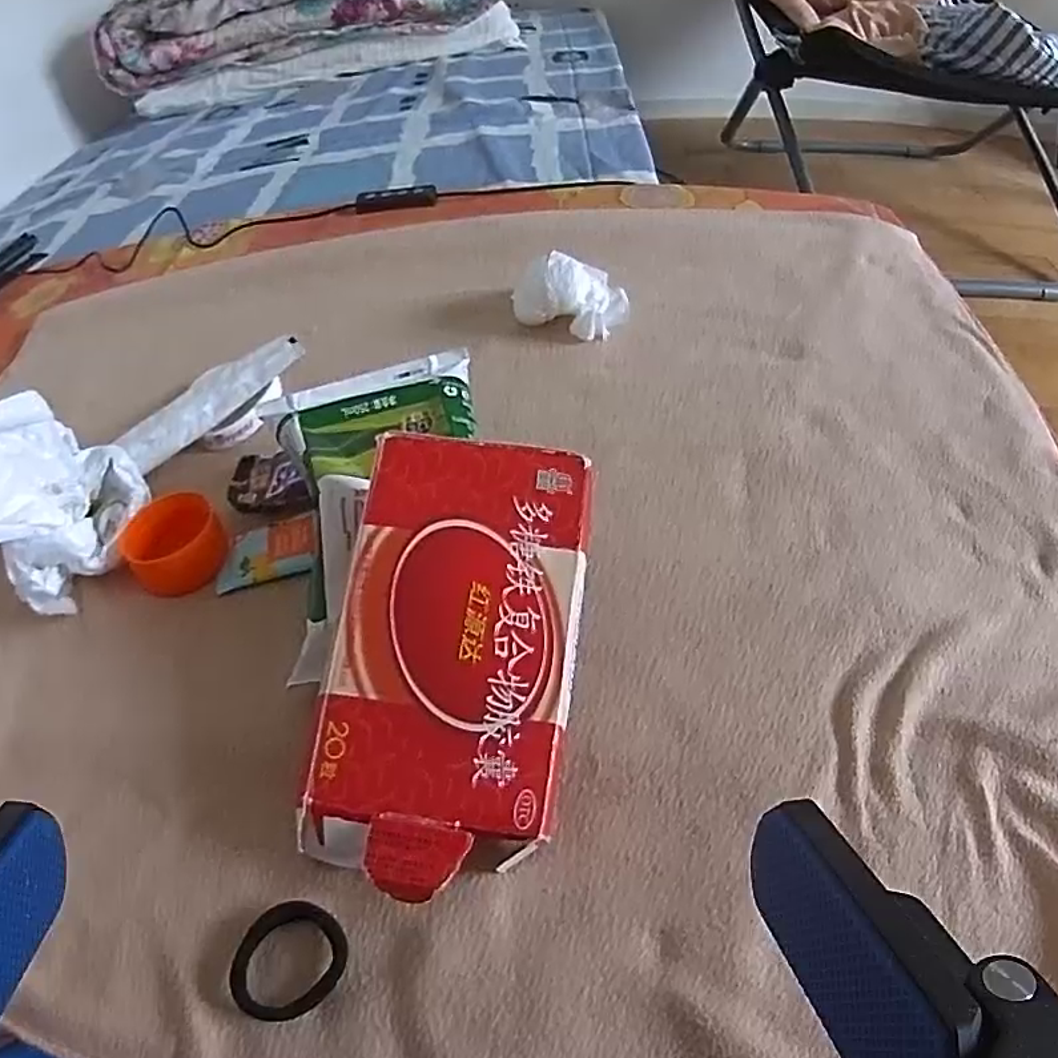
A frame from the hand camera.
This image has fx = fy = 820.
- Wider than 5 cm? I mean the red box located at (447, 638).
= Yep.
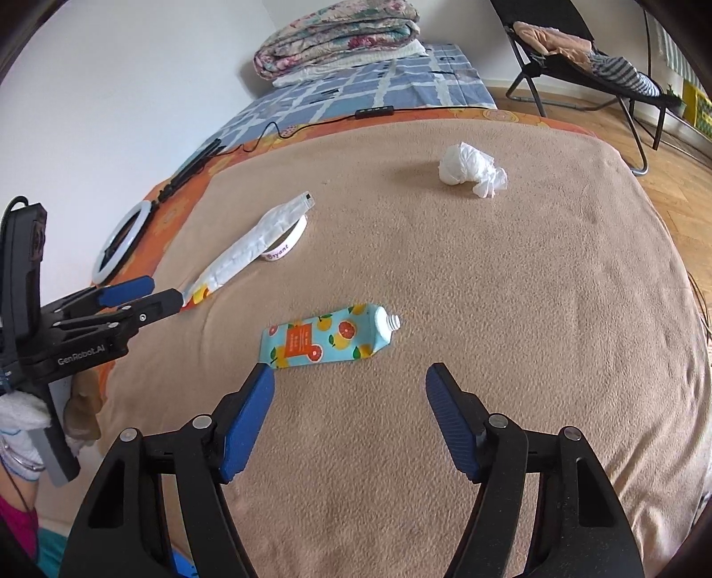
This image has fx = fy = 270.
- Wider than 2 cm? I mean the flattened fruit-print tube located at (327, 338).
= Yep.
